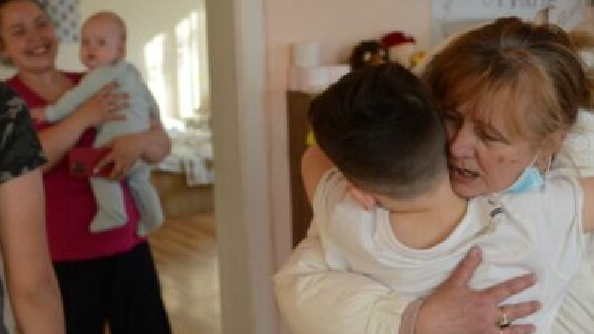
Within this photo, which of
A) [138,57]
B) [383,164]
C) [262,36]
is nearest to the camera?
[383,164]

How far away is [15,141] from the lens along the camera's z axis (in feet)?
4.45

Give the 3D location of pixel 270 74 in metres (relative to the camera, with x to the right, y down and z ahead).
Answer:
(-0.10, -0.34, 3.55)

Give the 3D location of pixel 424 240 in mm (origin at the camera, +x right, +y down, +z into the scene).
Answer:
(150, 86, 1103)

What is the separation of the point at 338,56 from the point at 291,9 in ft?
0.89

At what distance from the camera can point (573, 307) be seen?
51.1 inches

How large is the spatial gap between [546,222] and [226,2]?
253 cm

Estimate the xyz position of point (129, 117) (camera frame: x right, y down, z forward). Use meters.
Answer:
(-0.46, -0.13, 2.65)

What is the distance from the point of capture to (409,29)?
3.84 meters

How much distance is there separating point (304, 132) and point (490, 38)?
238 cm

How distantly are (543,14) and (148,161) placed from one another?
5.21ft

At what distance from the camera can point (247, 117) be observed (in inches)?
139

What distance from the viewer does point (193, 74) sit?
7.98m

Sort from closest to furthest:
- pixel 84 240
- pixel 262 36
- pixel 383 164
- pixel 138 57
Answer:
pixel 383 164 → pixel 84 240 → pixel 262 36 → pixel 138 57

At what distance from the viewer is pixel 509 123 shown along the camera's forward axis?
1.09 meters

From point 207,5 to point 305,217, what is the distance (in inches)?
35.3

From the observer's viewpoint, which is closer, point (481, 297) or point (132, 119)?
point (481, 297)

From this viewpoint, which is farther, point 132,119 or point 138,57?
point 138,57

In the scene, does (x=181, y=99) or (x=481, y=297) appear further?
(x=181, y=99)

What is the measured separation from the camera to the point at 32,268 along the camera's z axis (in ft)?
4.68

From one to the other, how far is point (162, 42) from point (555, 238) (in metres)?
6.94

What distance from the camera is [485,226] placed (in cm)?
110

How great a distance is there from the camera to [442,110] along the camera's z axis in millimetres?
1131
